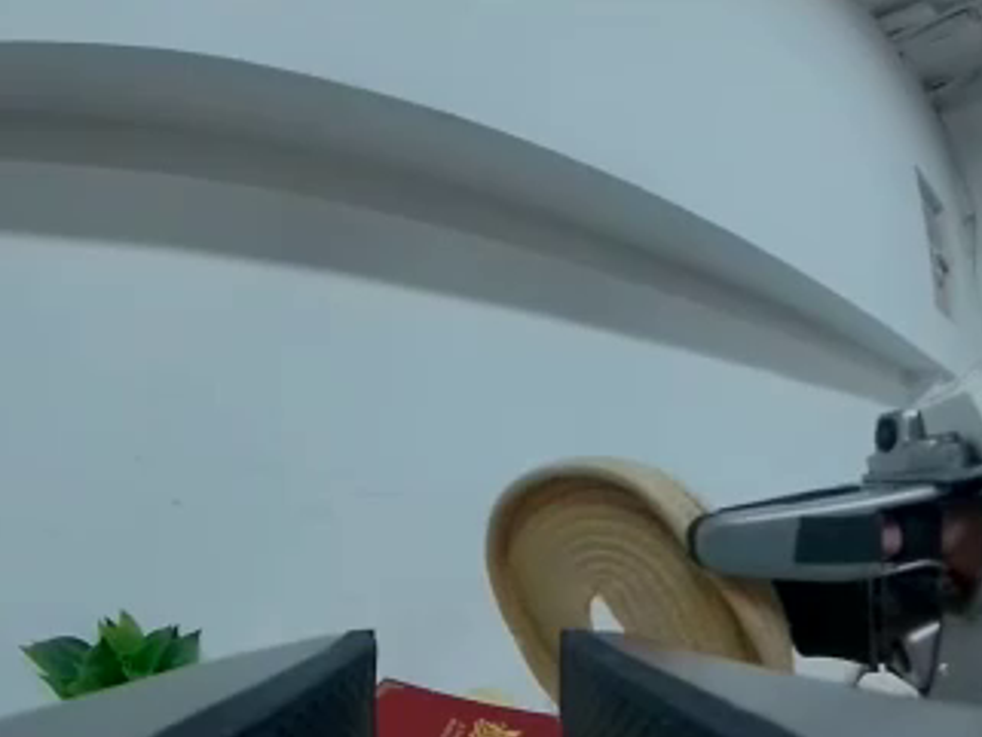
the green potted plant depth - 43.2 centimeters
